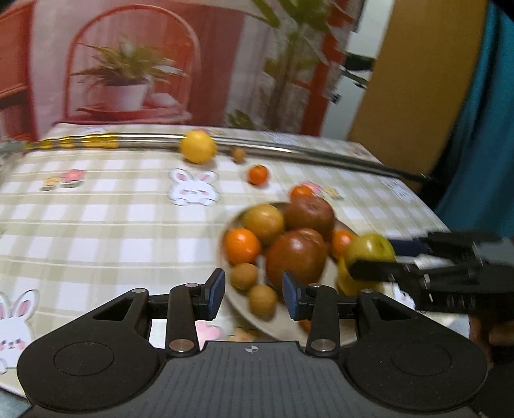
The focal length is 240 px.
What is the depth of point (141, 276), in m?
0.215
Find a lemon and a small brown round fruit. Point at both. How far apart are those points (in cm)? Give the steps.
Lemon: at (197, 147), depth ≈ 36.6 cm
Small brown round fruit: at (243, 275), depth ≈ 21.5 cm
Difference in the image plane ≈ 18.3 cm
Depth difference = 36.6 - 21.5 = 15.1 cm
Distance = √(difference in the image plane² + depth difference²) = √(18.3² + 15.1²) = 23.7 cm
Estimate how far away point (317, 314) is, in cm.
8.0
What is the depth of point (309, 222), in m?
0.258
